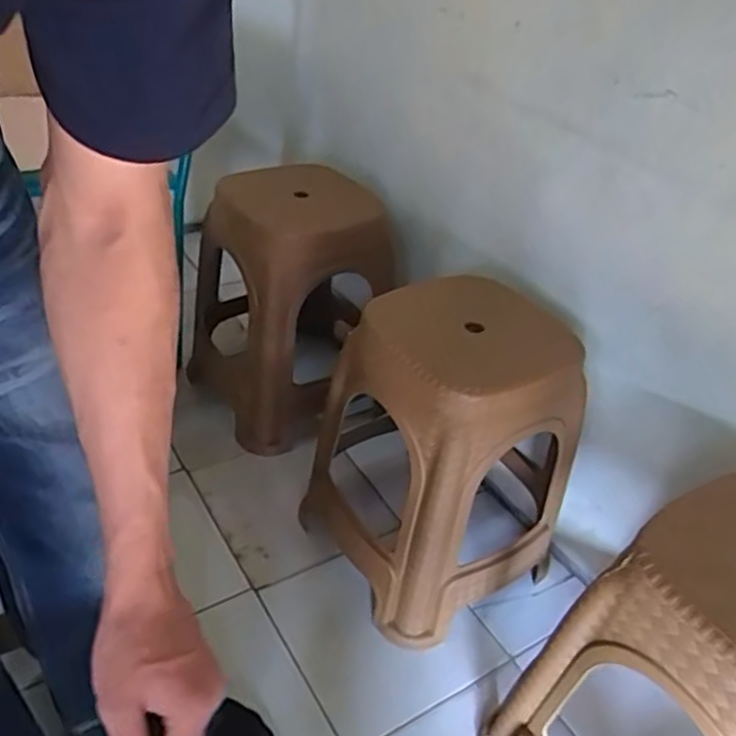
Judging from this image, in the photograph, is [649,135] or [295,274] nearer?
[649,135]

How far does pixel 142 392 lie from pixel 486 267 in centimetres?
87.9

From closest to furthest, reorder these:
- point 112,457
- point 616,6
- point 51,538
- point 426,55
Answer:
point 112,457 → point 51,538 → point 616,6 → point 426,55

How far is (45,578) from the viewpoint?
64.0 centimetres

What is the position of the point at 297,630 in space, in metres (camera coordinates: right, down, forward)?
(-0.109, 0.408, 1.087)

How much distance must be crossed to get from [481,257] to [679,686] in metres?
0.745

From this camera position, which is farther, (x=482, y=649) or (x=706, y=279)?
(x=482, y=649)

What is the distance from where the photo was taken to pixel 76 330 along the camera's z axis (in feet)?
1.372

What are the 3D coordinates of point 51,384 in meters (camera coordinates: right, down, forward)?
(-0.240, 0.012, 0.531)

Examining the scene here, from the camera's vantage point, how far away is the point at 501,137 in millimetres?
1105

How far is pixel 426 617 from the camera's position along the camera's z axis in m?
1.058

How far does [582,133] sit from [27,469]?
0.841 metres

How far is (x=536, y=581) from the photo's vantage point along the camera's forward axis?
47.45 inches

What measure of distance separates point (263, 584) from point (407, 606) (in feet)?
0.829

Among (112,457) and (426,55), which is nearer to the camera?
(112,457)

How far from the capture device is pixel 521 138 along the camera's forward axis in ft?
3.511

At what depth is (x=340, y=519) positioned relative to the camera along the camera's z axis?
113.5cm

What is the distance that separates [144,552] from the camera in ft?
1.466

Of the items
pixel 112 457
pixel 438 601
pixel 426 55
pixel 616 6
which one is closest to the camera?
pixel 112 457

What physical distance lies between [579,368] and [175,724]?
0.752 meters

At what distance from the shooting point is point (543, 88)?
1.016 meters

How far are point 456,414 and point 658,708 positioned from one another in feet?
2.402

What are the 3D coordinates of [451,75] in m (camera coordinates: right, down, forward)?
(0.138, -0.483, 1.156)
